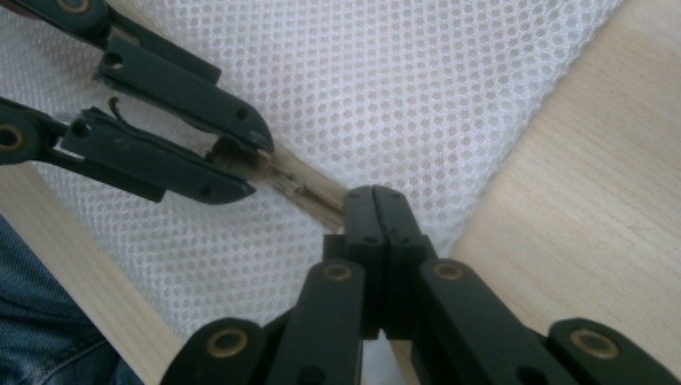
The distance between the lens and the tan zipper seen at (309, 191) is 0.115 meters.
The distance from the camera to pixel (410, 241) comes out to 0.070 meters.
Of pixel (28, 310) and pixel (305, 246), the camera is closer to pixel (305, 246).
Between pixel (596, 60) and pixel (126, 329), the one lying at greater depth is pixel (126, 329).
